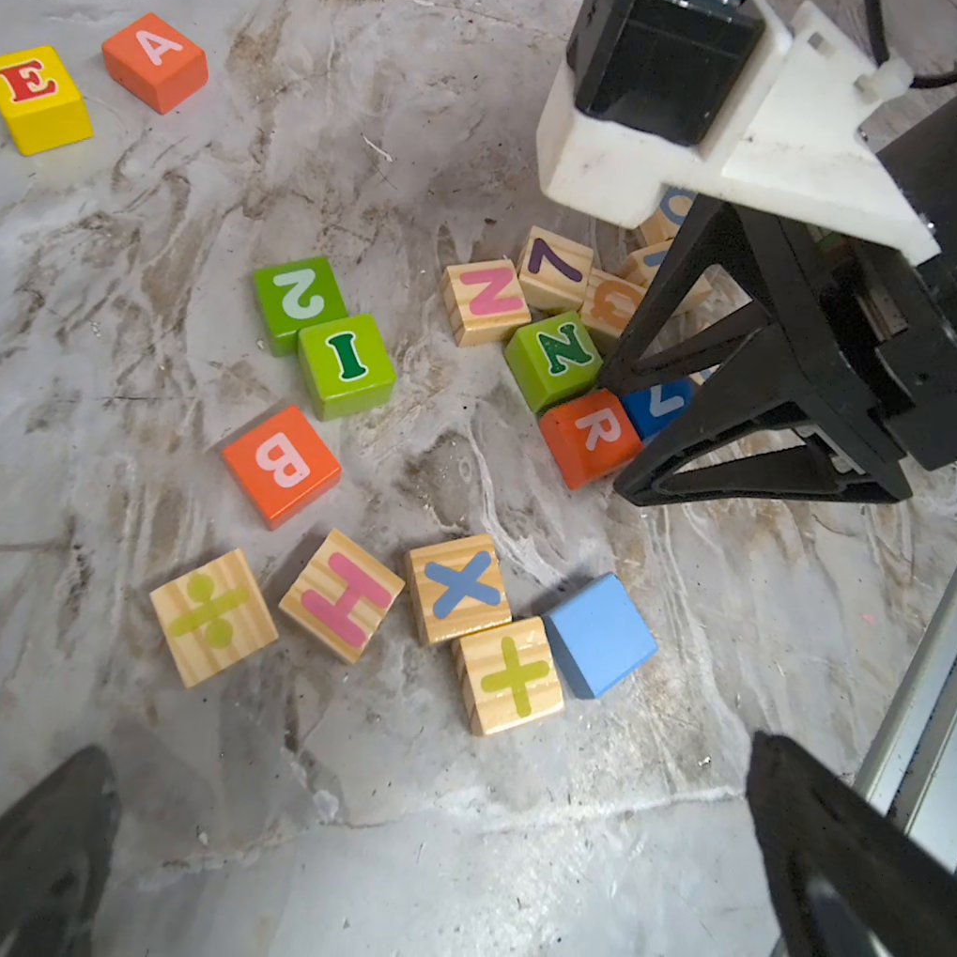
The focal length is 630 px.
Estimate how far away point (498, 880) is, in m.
0.20
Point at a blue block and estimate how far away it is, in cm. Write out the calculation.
Position in the image: (603, 641)
Opposite edges: (558, 665), (637, 612)
Size in the image = √((637 - 558)² + (665 - 612)²) = 95 px
Physical size ≈ 3.4 cm
Depth = focal length · physical size / size in the image = 630 · 3.4 / 95 = 22.5 cm
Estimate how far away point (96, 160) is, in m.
0.26
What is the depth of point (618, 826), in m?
0.21
